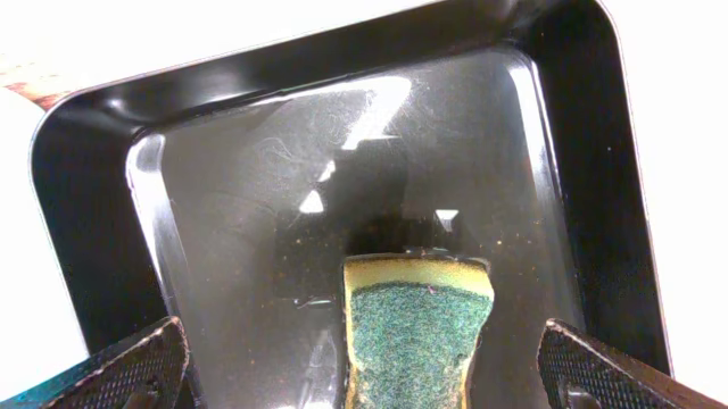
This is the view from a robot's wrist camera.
(1) What lateral offset separates the green sponge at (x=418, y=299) from the gripper's fingertips? Give it in cm.
Solution: With respect to the gripper tips, the lateral displacement of the green sponge is 2 cm right.
(2) What lateral offset separates the black tray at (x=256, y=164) from the gripper's fingertips? Give it in cm.
Solution: With respect to the gripper tips, the lateral displacement of the black tray is 4 cm left.
(3) Along the approach axis only, how far from the fingertips to the black tray? Give it in cm.
Solution: The axial distance from the jaws to the black tray is 7 cm.
(4) Given the gripper's current pointing direction, how far ahead of the fingertips is the green sponge? Give it in cm.
Solution: Ignoring sideways offset, the green sponge is ahead of the fingertips along the gripper's pointing direction by 3 cm.
